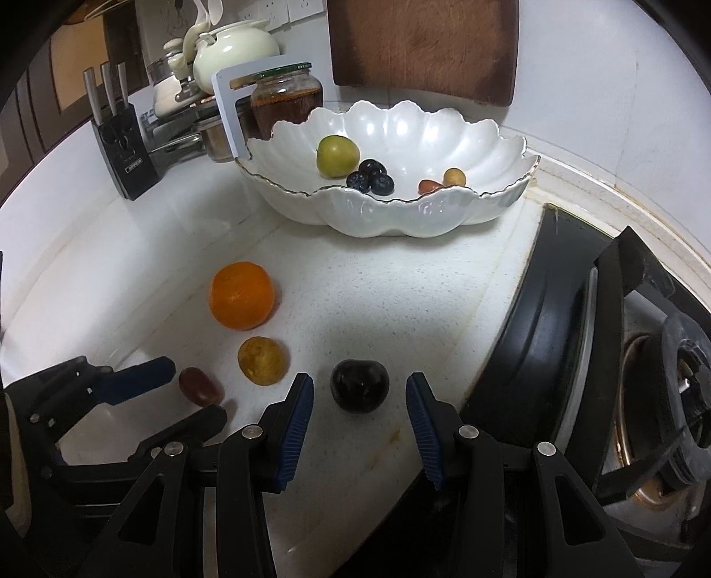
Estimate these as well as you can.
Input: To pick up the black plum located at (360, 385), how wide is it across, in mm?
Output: 29 mm
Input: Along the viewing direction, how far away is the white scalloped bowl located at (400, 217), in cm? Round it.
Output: 16 cm
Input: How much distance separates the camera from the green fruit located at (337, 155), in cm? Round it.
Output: 25 cm
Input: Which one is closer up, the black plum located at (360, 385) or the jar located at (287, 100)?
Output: the black plum
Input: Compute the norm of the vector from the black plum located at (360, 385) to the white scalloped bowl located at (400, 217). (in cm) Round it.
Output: 10 cm
